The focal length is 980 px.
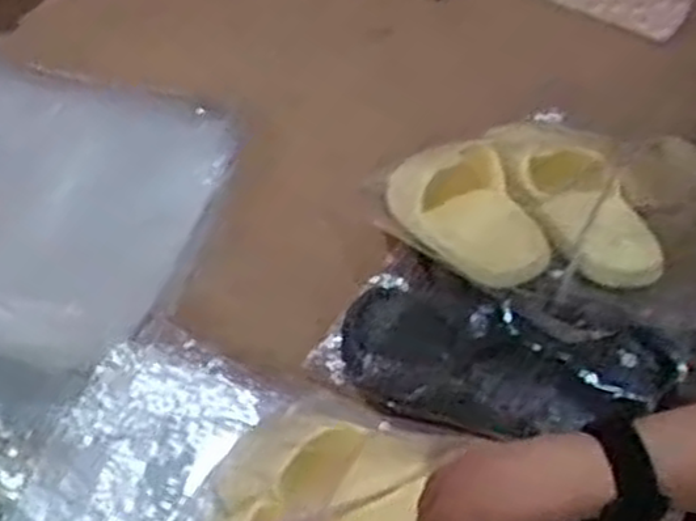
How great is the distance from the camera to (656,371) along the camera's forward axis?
0.860 metres

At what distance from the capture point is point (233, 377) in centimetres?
86.0

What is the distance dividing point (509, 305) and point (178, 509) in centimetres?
32.1

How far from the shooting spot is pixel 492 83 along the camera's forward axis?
4.018 feet

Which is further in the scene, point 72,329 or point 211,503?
point 72,329

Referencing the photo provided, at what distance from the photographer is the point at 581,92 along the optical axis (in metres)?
1.244

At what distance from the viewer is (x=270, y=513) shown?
0.670m

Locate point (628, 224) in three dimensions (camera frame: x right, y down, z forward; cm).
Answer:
(25.3, -3.2, 88.8)

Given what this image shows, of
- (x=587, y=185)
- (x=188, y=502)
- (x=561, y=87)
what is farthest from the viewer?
(x=561, y=87)

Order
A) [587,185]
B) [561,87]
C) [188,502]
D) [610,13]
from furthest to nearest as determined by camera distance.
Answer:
[561,87] > [610,13] > [587,185] > [188,502]

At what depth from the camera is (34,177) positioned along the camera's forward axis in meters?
0.982

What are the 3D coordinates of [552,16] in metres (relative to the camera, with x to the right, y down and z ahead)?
(0.233, -0.279, 1.122)

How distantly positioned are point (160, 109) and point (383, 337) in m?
0.350

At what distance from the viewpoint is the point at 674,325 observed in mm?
856

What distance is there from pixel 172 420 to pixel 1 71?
0.440 m

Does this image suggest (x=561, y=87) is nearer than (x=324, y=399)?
No

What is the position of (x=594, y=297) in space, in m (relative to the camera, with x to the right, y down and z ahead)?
(0.209, 0.032, 0.836)

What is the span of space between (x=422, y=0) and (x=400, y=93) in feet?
0.466

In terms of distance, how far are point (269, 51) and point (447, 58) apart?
0.220 m

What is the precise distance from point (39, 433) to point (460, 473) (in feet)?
1.384

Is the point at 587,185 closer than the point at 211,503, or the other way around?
the point at 211,503

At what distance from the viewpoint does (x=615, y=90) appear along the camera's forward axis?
124.1cm

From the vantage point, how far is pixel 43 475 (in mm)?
798
